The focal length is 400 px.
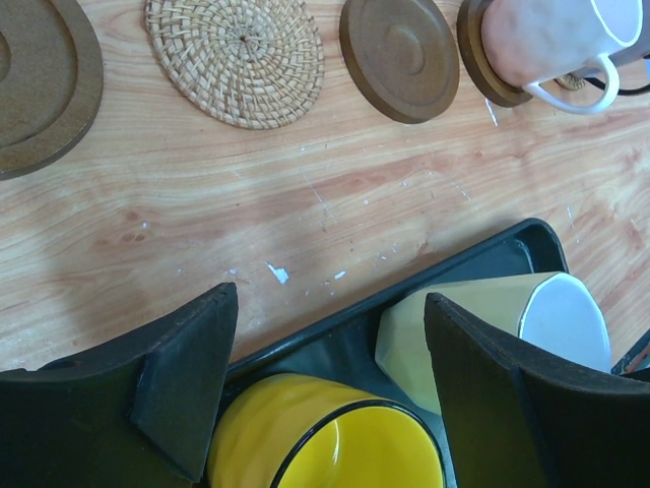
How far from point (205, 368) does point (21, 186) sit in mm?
133

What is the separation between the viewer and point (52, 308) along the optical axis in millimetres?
175

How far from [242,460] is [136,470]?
0.308ft

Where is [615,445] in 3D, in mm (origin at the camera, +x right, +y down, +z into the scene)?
(38, 27, 53)

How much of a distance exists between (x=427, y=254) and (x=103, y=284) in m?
0.21

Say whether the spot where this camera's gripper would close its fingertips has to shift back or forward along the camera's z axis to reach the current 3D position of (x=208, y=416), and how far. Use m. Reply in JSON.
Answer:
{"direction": "back", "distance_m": 0.032}

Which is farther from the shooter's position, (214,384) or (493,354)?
(214,384)

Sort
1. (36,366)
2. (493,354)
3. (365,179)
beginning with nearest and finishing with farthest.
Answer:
(493,354)
(36,366)
(365,179)

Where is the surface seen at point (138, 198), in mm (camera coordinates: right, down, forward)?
(-97, -25, 198)

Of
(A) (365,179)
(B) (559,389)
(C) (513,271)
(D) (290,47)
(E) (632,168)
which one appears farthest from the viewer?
(E) (632,168)

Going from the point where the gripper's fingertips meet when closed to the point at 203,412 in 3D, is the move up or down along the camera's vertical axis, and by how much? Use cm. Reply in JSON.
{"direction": "down", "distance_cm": 2.9}

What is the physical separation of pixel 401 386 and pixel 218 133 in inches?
7.34

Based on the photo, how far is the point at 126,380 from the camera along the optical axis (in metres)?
0.07

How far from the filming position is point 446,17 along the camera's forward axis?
0.33 metres

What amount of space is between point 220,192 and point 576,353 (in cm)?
20.8

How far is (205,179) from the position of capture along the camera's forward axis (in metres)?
0.22

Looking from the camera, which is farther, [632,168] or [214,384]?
[632,168]

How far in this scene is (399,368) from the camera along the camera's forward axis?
238 millimetres

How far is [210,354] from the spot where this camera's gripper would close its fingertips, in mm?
49

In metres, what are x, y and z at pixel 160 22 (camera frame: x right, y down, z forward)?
(-0.090, -0.118, 0.206)

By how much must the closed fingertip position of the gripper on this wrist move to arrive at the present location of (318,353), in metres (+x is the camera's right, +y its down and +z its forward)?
(-0.007, 0.045, 0.090)

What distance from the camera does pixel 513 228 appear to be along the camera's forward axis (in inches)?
12.45

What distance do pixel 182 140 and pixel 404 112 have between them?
0.16m

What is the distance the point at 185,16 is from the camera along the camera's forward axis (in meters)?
0.21

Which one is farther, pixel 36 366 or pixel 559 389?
pixel 36 366

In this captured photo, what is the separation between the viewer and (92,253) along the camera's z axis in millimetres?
185

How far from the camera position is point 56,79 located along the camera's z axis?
0.18 m
